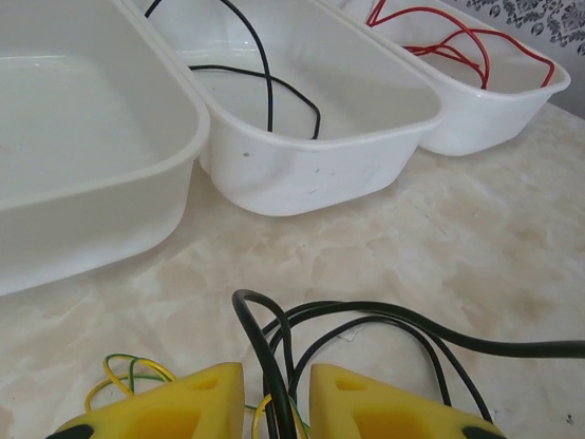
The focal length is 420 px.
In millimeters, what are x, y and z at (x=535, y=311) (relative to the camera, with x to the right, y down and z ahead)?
(142, 54, 246)

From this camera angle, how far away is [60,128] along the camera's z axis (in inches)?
10.35

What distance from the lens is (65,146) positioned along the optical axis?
25.2cm

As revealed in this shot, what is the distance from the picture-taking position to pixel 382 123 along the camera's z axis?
0.32 m

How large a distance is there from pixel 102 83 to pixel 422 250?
0.26 meters

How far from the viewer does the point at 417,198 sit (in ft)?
0.99

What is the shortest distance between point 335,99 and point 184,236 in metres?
0.20

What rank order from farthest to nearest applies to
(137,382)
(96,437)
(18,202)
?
(137,382), (18,202), (96,437)

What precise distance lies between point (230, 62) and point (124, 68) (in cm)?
12.3

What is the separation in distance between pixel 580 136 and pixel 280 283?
0.39 m

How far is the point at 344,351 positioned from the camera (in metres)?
0.20

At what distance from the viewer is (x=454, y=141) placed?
33.2 cm

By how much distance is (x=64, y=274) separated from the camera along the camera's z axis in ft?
0.60

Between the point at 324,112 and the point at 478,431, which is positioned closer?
the point at 478,431

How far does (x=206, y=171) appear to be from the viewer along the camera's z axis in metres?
0.26

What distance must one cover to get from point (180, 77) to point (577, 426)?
25.9cm

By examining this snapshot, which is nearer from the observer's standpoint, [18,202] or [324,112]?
[18,202]

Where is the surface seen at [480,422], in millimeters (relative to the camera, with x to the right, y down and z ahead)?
(30, 33, 66)

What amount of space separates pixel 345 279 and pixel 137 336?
0.369 feet

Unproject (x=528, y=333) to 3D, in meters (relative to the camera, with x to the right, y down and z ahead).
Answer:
(0.130, 0.063, 0.232)

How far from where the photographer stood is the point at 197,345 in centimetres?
18.4

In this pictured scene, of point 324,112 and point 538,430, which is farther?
point 324,112

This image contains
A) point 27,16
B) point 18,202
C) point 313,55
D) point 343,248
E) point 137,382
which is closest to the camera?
point 18,202
